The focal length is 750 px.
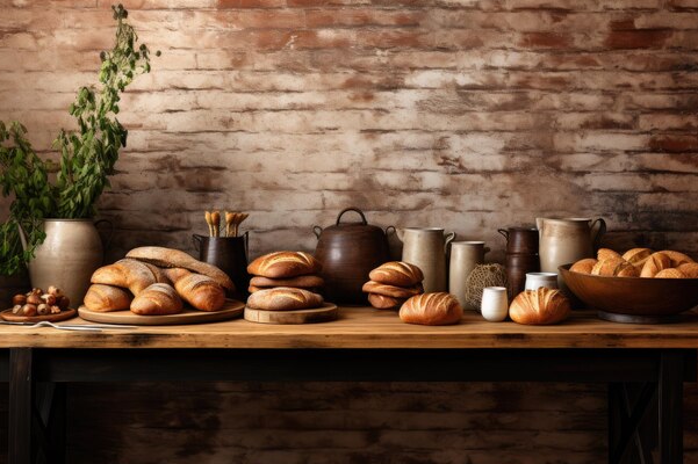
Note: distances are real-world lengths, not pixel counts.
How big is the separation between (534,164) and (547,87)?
12.8 inches

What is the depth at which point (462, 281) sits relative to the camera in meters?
2.94

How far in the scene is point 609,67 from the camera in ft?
10.3

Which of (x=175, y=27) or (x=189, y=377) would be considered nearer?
(x=189, y=377)

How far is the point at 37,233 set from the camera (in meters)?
2.78

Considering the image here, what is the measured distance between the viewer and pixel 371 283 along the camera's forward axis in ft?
9.20

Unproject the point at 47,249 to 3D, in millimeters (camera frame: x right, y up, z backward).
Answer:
(-1138, -68, -2832)

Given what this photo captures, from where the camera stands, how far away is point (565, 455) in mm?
3209

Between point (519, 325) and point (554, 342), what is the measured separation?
0.19 meters

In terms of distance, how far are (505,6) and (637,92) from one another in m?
0.66

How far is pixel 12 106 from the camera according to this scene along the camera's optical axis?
125 inches

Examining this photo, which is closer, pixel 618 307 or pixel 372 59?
pixel 618 307

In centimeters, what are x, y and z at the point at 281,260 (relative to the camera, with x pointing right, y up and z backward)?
(-24, -10, -273)

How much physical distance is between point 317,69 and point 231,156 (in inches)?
20.3

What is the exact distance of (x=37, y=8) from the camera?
10.3 ft

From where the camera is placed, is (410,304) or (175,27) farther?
(175,27)

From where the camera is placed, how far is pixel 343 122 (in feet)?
10.4

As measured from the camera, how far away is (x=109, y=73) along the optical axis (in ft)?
9.29

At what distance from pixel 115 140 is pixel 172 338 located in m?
0.89

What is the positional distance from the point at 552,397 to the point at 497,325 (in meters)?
0.85

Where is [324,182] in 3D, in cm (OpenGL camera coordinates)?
(-10, 21, -319)
